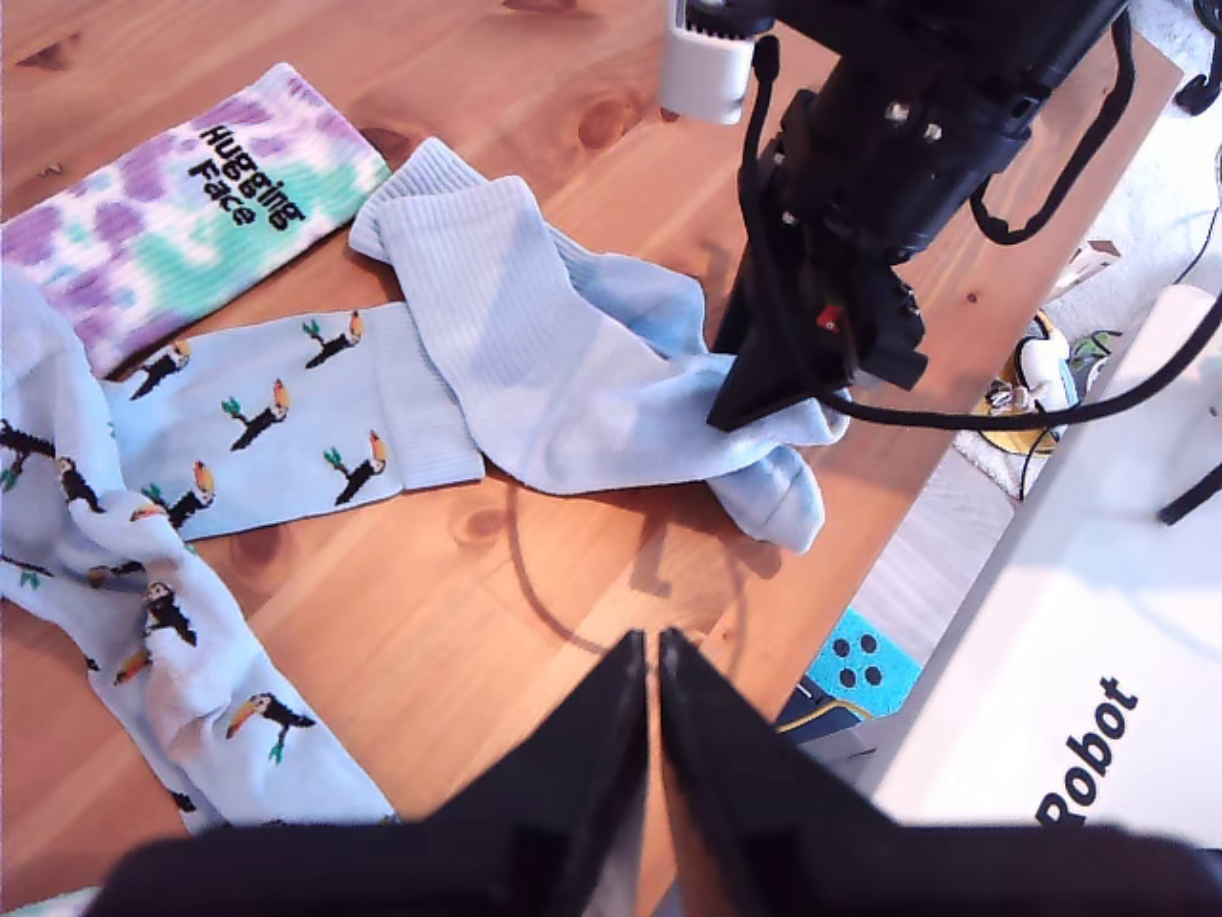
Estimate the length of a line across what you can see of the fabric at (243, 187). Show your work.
Actual size: about 13.6 cm
Opposite edges: (52, 301), (349, 124)
Size in pixels = sqrt((349 - 52)^2 + (301 - 124)^2) = 346 px
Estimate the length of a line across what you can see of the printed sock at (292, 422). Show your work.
Actual size: about 7.9 cm
Opposite edges: (269, 322), (313, 513)
Size in pixels = sqrt((313 - 269)^2 + (513 - 322)^2) = 196 px
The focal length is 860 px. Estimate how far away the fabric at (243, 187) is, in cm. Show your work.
Distance = focal length * actual size / size in pixels = 860 * 13.6 / 346 = 33.8 cm
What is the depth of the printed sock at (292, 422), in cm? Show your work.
Distance = focal length * actual size / size in pixels = 860 * 7.9 / 196 = 34.7 cm
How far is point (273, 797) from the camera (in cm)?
27.0
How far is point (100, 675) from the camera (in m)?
0.279
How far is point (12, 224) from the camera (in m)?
0.320
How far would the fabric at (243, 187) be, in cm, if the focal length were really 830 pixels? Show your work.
Distance = focal length * actual size / size in pixels = 830 * 13.6 / 346 = 32.6 cm
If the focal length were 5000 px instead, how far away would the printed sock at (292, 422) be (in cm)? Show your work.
Distance = focal length * actual size / size in pixels = 5000 * 7.9 / 196 = 201.5 cm
